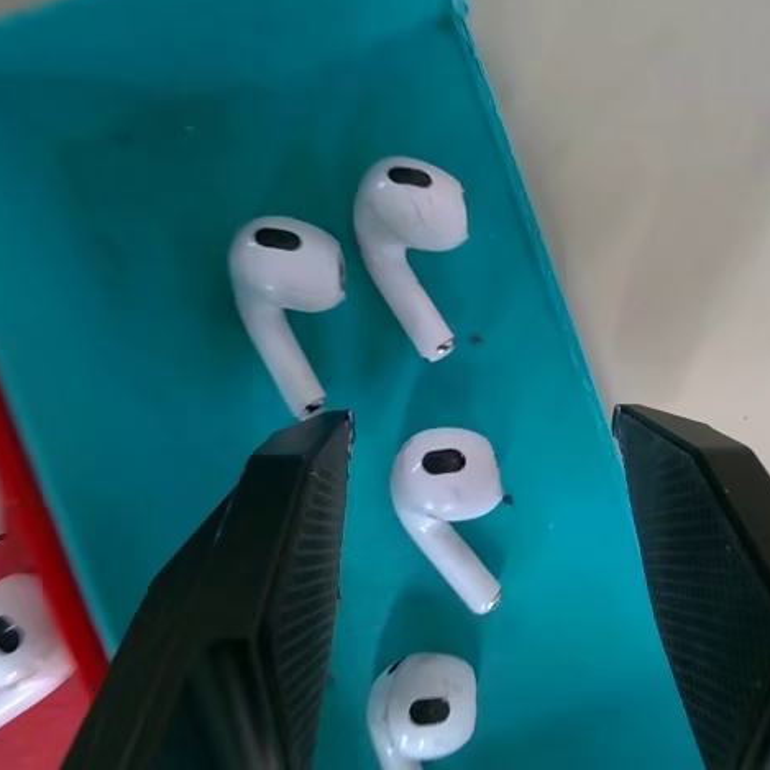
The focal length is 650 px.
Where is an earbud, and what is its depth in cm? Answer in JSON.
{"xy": [286, 261], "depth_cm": 10.4}
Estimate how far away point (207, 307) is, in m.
0.115
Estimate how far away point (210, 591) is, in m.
0.062
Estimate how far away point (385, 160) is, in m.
0.108
